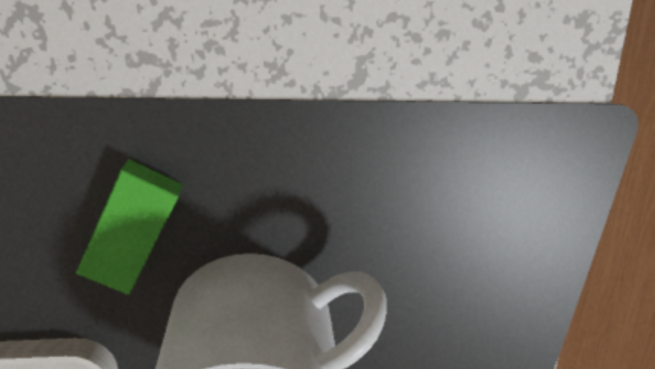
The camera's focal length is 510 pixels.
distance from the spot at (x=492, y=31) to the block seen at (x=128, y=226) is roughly 19.1 cm
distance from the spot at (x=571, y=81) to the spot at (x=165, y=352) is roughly 22.8 cm
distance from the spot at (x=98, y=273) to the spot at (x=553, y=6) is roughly 24.8 cm
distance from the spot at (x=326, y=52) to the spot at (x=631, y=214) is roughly 129.1 cm
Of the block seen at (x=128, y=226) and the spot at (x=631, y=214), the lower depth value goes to the block seen at (x=128, y=226).
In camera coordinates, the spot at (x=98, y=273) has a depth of 24.8 cm.
